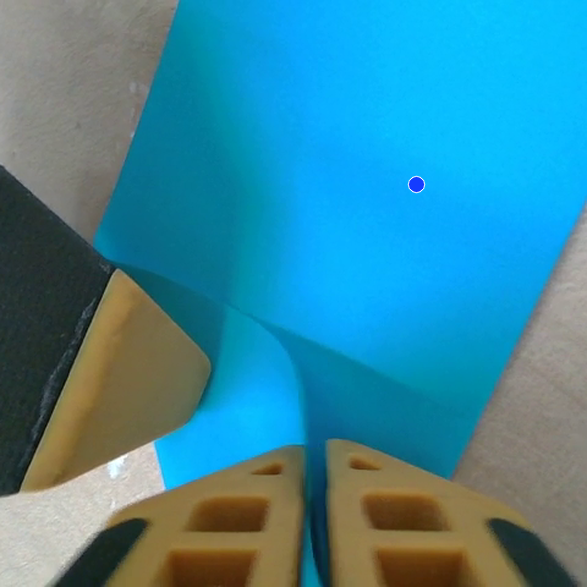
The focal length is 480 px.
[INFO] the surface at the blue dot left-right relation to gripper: Right.
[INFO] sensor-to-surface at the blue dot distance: 8.9 cm.
